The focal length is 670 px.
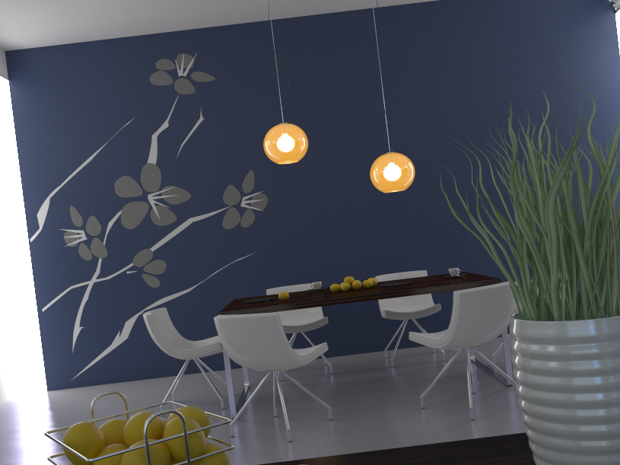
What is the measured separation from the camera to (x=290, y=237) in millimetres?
6919

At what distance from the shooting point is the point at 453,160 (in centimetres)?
694

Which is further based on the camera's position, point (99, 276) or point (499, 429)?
point (99, 276)

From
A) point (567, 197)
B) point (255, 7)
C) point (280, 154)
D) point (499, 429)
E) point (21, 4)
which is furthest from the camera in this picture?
point (255, 7)

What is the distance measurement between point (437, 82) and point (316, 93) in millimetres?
1236

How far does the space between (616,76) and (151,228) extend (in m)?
5.02

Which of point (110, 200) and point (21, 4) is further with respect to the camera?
point (110, 200)

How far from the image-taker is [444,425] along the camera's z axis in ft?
13.4

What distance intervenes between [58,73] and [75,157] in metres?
0.88

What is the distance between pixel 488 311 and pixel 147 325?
2.60 m

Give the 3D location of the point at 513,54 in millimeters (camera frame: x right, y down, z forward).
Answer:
(2086, -1820, 6966)

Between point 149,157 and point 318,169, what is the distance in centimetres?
173

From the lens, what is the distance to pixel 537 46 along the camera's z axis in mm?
6970

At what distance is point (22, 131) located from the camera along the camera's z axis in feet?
22.7

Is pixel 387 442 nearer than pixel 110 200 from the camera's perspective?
Yes

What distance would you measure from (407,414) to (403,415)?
39 millimetres

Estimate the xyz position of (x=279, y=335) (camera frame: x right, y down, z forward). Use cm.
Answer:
(-19, 63, 412)

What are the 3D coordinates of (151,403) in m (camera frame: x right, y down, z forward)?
(-1.34, 1.45, 5.69)

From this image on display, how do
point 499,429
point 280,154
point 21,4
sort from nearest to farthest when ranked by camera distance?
point 499,429, point 280,154, point 21,4

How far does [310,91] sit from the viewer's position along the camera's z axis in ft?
22.8

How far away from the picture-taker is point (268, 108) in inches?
273

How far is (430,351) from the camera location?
656cm

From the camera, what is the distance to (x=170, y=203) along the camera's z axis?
6909mm
